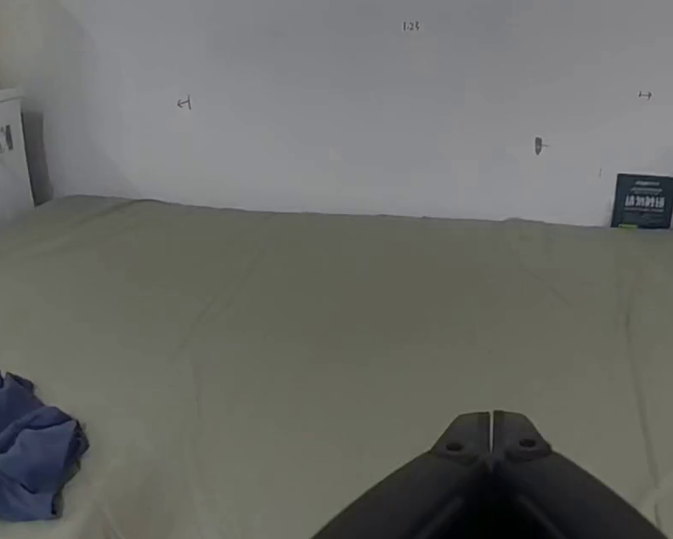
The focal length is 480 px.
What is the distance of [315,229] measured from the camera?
1112 mm

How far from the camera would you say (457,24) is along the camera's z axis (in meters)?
1.041

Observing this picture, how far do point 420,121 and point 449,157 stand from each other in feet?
0.393

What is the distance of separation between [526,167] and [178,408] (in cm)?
97.8

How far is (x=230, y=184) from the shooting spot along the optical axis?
1.375m

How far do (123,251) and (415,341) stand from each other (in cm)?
68.8

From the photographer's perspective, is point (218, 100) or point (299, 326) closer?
point (299, 326)

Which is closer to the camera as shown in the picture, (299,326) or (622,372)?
(622,372)

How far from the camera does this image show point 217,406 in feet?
1.897

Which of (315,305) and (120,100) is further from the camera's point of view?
(120,100)

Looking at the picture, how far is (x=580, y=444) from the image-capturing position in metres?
0.461

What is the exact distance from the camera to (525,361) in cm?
60.8

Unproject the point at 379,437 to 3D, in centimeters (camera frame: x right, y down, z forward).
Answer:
(3.9, 18.5, 51.7)

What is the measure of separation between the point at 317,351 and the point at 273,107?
0.803 m

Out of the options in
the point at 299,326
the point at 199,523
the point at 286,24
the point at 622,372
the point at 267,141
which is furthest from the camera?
the point at 267,141

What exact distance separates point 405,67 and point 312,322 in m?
0.715

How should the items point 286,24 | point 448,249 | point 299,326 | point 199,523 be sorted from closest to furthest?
point 199,523, point 299,326, point 448,249, point 286,24

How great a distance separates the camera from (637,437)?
0.449 m

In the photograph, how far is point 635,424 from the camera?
46.6cm

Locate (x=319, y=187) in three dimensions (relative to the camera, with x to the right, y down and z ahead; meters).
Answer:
(-0.049, -0.218, 1.304)

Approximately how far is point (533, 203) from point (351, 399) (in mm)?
839

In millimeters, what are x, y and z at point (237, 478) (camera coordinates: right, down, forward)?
(-112, 212, 477)

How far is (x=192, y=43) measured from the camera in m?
1.245
